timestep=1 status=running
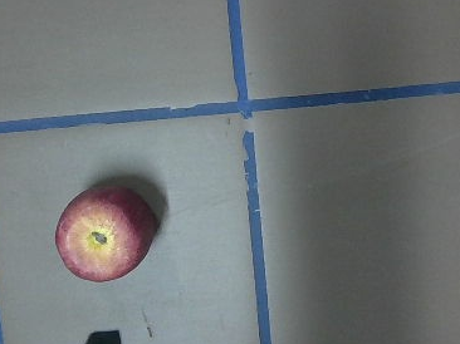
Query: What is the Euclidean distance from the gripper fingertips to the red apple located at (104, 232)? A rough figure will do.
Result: 315mm
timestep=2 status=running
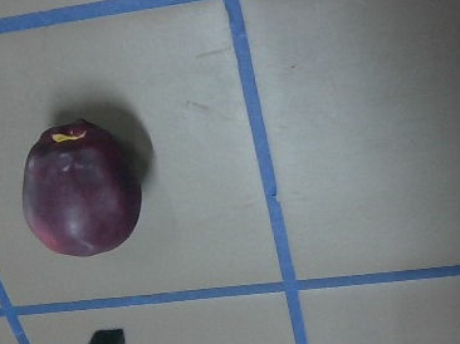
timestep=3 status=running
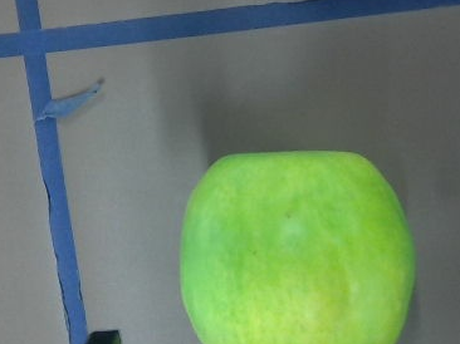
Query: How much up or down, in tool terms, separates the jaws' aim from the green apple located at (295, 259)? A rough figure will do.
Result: 17mm up
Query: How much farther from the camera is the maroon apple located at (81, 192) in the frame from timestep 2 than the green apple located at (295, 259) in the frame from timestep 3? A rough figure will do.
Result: 191mm
